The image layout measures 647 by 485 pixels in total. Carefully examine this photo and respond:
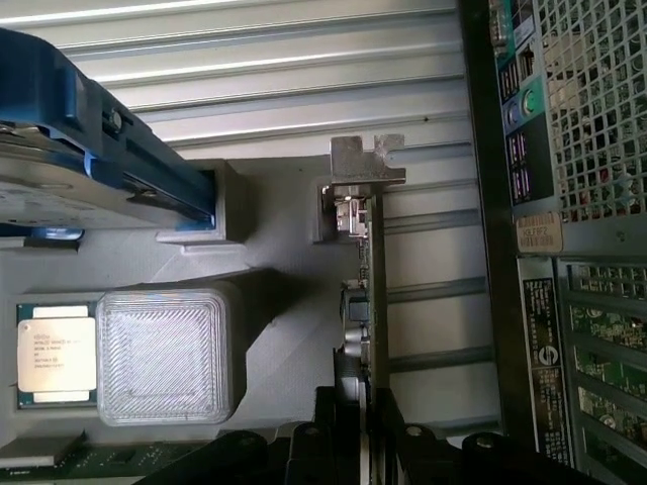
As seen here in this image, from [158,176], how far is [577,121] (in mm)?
153

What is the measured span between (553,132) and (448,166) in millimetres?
64

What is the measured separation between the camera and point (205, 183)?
174mm

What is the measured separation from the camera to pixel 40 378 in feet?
0.656

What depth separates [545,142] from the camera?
0.171 meters

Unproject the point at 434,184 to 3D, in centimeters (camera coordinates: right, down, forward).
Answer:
(6.3, -3.5, 22.3)

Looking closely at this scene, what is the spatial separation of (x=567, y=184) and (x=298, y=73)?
151mm

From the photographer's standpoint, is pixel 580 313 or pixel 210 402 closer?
pixel 210 402

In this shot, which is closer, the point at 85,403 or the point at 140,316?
the point at 140,316

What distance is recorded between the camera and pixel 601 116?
0.453ft

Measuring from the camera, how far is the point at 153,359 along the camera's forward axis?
78mm

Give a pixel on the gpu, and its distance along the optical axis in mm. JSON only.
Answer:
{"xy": [371, 293], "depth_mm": 138}

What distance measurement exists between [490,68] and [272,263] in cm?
15.4

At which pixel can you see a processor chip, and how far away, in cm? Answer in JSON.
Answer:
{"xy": [56, 354], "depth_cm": 20.0}

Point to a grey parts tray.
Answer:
[264, 334]

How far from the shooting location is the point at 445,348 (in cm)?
22.1

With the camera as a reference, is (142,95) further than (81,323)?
Yes

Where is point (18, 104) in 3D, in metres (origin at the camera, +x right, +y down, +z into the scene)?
(-0.051, -0.024, 0.066)

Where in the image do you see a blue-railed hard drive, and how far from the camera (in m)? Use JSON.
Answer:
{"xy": [61, 152], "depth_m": 0.085}

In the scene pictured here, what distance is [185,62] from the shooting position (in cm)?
22.8

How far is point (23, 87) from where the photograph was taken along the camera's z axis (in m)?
0.066
